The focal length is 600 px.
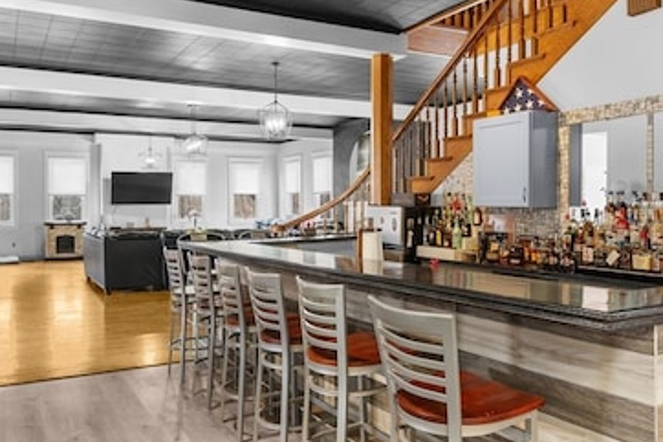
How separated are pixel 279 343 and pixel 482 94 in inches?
140

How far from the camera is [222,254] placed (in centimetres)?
454

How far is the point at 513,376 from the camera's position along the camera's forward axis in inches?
94.0

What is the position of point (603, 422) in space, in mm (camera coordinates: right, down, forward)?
(911, 679, 2070)

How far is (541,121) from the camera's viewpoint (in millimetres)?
4936

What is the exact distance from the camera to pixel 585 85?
4.90 m

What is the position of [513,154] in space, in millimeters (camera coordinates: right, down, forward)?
(1483, -538, 5027)

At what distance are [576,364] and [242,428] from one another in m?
2.20

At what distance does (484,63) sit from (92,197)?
11.7m

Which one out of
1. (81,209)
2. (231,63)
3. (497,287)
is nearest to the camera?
(497,287)

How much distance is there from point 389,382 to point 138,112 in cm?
1216

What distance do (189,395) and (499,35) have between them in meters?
4.19

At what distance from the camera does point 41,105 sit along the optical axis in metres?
12.2

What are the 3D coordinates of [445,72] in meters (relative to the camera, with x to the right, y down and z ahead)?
(1.13, -1.47, 6.07)

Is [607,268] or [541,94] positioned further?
[541,94]

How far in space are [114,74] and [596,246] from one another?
7605mm

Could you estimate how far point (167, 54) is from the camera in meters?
8.09

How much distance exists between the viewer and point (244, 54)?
8125 millimetres

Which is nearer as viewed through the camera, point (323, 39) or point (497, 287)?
point (497, 287)

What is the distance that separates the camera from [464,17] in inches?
301

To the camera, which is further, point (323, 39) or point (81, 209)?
point (81, 209)

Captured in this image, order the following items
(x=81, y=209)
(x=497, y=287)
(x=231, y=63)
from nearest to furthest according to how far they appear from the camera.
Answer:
1. (x=497, y=287)
2. (x=231, y=63)
3. (x=81, y=209)

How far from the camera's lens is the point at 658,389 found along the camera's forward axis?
195 centimetres
